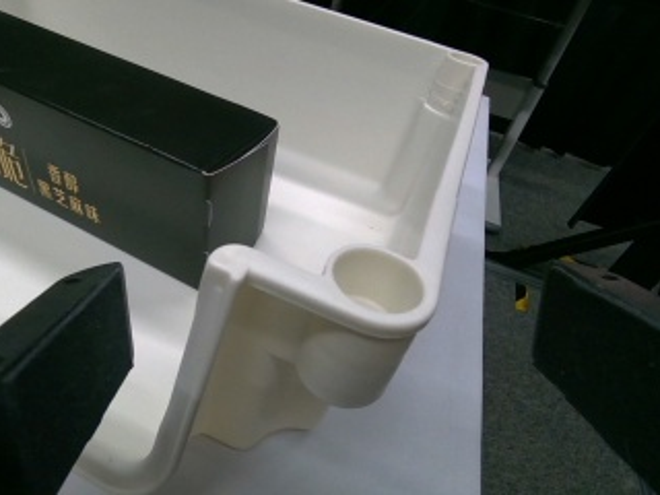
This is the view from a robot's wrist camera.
Quick one: depth of the spot at pixel (x=405, y=413), in mm? No need to be exact. Answer in a sentence.
From where the picture was taken, the spot at pixel (x=405, y=413) is about 150 mm away.
Give the pixel coordinates of any box.
(x=64, y=135)
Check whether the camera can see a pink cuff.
No
